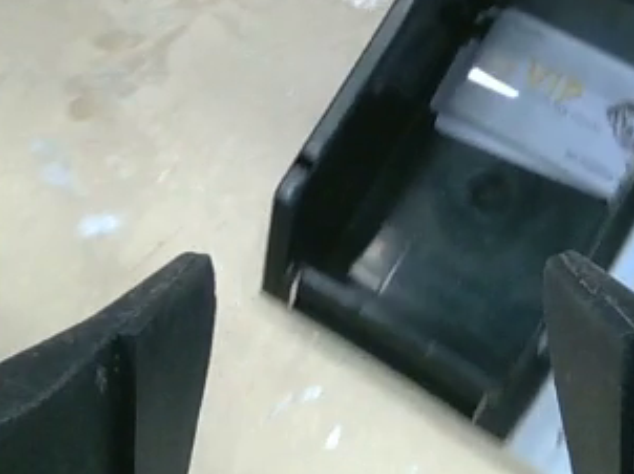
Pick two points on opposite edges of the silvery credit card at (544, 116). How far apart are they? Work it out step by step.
Actual size ≈ 6.2 cm
Edges: (520, 165), (582, 41)
Apparent size = √((582 - 520)² + (165 - 41)²) = 139 px
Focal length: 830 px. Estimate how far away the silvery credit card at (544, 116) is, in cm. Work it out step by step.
Depth = focal length · actual size / apparent size = 830 · 6.2 / 139 = 37.0 cm
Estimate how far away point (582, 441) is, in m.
0.126
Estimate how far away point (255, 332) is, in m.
0.382
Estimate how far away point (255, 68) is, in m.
0.409
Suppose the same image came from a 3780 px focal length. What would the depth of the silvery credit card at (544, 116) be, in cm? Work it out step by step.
Depth = focal length · actual size / apparent size = 3780 · 6.2 / 139 = 168.6 cm
